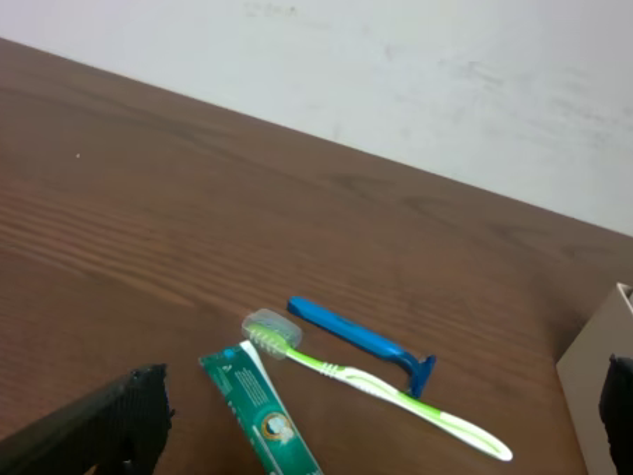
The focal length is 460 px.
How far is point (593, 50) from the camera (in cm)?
52.8
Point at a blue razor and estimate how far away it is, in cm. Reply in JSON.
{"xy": [306, 309], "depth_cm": 32.7}
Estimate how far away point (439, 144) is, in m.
0.603
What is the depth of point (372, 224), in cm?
47.0
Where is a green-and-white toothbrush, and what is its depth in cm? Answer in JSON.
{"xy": [271, 333], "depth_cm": 29.8}
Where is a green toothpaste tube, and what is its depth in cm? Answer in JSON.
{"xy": [235, 368], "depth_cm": 27.0}
